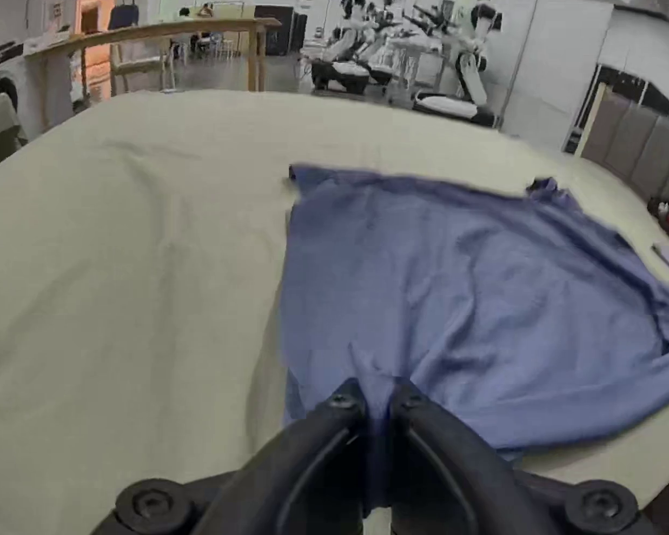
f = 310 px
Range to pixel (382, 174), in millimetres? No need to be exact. 451
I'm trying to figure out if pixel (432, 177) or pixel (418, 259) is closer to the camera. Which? pixel (418, 259)
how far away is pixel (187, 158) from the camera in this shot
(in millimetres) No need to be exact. 454
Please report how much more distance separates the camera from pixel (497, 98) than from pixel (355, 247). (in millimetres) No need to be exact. 2595
